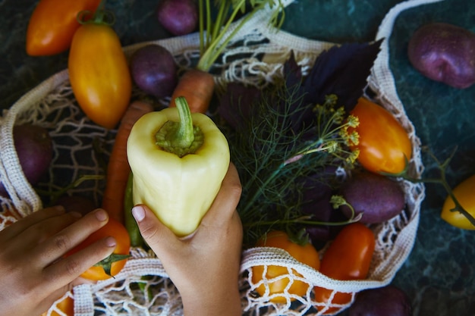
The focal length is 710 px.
**Q: distance between the pale yellow bell pepper at column 177, row 165 and the carrot at column 121, row 161, in cm?**
15.1

**Verify: the dill sprig has smaller depth from the camera than the pale yellow bell pepper at column 177, row 165. Reply YES or NO.**
NO

**How far does the purple potato at column 372, row 197 lie from the point of view of this shot, in cm?**
59.9

